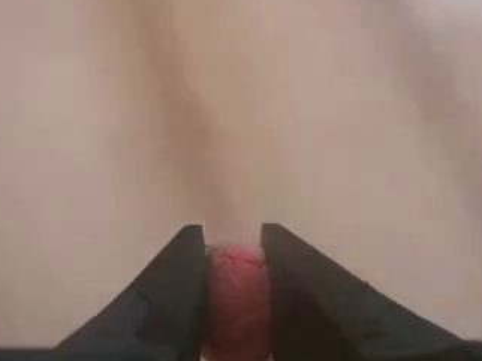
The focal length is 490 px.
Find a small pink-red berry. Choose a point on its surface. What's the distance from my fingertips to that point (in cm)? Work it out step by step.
Where the fingertips would meet: at (236, 239), depth ≈ 10.9 cm
Small pink-red berry: at (237, 304), depth ≈ 8.9 cm
Forward = object depth - fingertip depth = 8.9 - 10.9 = -2.0 cm
Right of the fingertips ≈ -0.2 cm
Down from the fingertips ≈ 0.9 cm
Straight-line distance = √(forward² + right² + down²) = √((-2.0)² + (-0.2)² + 0.9²) = 2.2 cm
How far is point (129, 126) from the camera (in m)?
0.215
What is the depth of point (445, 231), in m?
0.207
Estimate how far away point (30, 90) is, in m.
0.218
